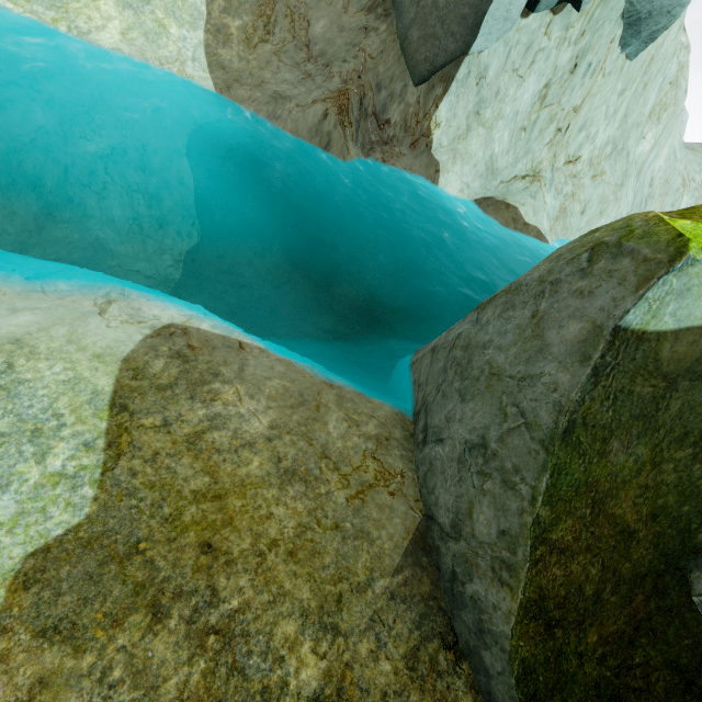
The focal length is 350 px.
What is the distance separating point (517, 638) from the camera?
4.26m

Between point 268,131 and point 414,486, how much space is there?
1495 cm

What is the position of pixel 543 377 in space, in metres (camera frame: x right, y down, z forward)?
(2.60, 0.36, 4.74)

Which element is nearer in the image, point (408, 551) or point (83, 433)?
point (83, 433)

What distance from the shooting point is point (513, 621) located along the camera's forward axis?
4297 millimetres

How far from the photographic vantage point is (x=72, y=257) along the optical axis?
12.2 meters

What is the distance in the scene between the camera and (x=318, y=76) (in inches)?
586

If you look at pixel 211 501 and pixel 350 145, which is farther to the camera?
pixel 350 145

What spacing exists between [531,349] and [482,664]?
4.23 meters

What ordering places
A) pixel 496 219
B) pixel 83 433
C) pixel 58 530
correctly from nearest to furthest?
pixel 58 530 → pixel 83 433 → pixel 496 219

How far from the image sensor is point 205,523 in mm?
4633

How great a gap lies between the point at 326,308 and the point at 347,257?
8.42 ft

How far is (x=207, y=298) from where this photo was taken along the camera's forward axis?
46.6 ft

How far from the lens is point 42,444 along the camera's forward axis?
450 cm

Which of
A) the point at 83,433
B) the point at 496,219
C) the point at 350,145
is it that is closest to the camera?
the point at 83,433

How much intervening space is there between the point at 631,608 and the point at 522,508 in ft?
5.53

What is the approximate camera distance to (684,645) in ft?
13.8

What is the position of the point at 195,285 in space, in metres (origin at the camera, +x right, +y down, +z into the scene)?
(-6.30, -2.65, 14.25)

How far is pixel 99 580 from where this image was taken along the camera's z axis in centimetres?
392

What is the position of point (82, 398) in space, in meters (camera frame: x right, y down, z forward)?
(-3.83, 0.68, 5.02)

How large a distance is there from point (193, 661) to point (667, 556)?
18.5 ft

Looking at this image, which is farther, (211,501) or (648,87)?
(648,87)

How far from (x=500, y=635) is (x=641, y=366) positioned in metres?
3.72
